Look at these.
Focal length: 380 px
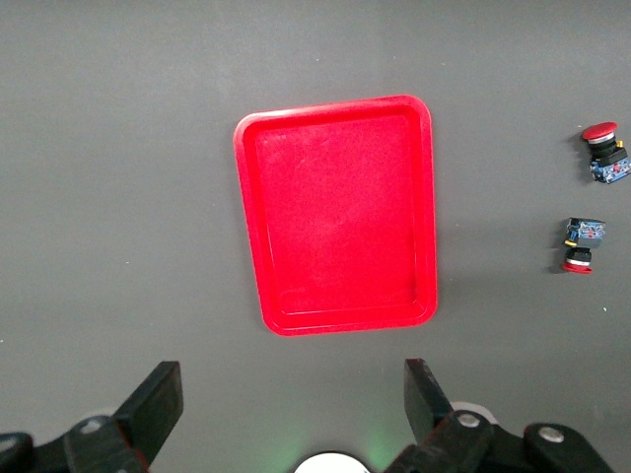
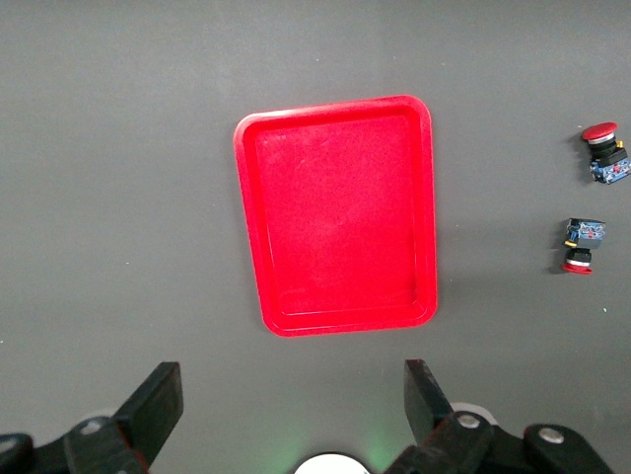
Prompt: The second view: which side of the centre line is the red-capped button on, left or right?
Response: right

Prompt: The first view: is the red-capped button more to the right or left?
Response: right

